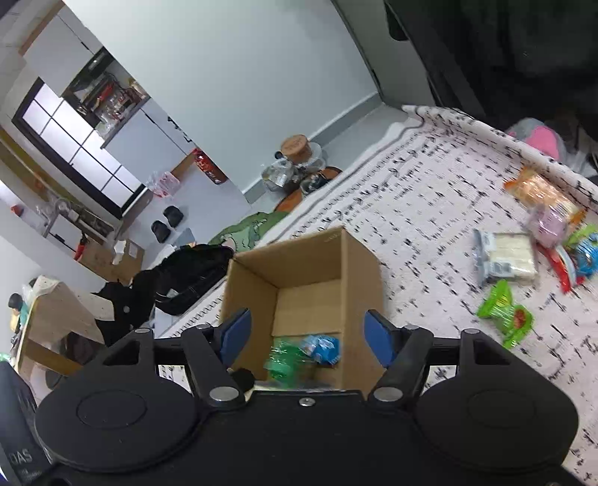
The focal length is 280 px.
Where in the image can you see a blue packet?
[324, 348]

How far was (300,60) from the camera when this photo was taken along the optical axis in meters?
1.08

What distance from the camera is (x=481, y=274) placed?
9.40 inches

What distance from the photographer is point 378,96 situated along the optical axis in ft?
4.32

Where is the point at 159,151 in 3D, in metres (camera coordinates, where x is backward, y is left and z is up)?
(-2.094, 1.297, 0.820)

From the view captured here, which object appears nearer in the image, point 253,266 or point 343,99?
point 253,266

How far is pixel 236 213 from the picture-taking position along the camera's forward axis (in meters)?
1.44

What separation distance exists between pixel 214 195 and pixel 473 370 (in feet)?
5.83

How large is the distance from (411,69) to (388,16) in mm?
610

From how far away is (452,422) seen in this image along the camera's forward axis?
0.140ft

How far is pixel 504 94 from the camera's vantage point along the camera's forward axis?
260 mm

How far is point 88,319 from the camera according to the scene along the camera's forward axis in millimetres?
848

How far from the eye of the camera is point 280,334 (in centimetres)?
34.6

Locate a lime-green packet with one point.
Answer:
(506, 314)

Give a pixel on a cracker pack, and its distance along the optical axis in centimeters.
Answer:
(504,258), 22.6 centimeters

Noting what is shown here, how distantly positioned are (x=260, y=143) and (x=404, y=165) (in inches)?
40.82

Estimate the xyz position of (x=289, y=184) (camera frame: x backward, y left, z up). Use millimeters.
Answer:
(-1233, 83, 276)

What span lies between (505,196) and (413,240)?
0.436 ft

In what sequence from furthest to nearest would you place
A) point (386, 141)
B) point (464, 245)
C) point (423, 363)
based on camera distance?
1. point (386, 141)
2. point (464, 245)
3. point (423, 363)

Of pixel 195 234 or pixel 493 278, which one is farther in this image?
pixel 195 234
